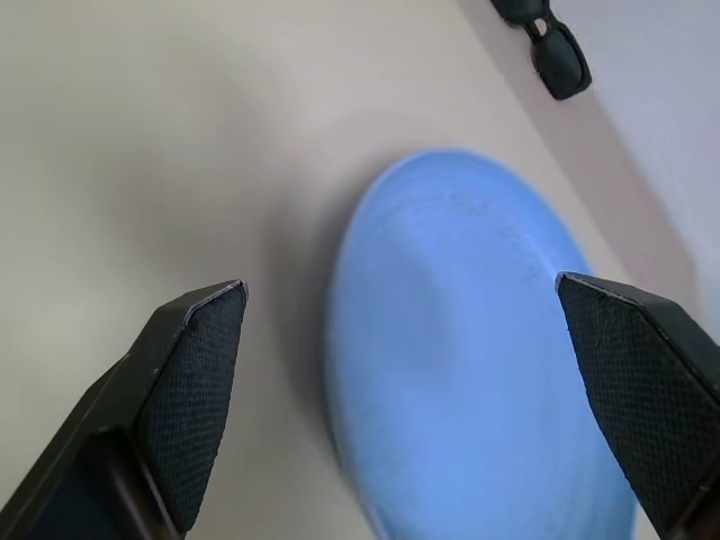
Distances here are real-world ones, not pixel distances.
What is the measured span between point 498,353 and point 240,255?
0.132m

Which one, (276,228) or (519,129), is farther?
(519,129)

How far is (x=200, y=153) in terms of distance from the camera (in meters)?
0.152

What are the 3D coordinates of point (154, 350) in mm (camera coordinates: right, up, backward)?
(-30, -12, -66)

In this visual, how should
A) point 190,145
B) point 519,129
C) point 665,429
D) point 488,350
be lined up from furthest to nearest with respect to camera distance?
point 519,129 → point 488,350 → point 190,145 → point 665,429

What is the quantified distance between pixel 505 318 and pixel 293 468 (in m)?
0.136

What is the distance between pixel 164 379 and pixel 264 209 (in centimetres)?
10.4

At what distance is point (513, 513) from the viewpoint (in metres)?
0.183

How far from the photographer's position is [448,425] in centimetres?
17.5

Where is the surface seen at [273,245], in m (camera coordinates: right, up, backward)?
(-0.029, 0.008, -0.158)

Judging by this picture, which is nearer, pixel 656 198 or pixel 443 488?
pixel 443 488

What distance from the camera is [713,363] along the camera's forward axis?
0.204 feet

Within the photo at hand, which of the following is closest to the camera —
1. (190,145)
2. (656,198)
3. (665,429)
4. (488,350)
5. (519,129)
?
(665,429)

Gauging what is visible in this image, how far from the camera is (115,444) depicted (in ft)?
0.185

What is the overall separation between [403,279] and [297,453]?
81 millimetres

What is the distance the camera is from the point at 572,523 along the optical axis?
19.8cm

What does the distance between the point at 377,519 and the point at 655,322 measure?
0.109 m

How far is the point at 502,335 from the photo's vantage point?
21.7cm

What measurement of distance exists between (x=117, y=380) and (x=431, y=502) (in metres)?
0.131

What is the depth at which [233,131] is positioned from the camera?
0.163 meters

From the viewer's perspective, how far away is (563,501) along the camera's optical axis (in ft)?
0.662

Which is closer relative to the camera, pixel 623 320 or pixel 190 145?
pixel 623 320

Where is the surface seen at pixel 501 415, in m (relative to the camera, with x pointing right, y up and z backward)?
(0.066, -0.066, -0.198)
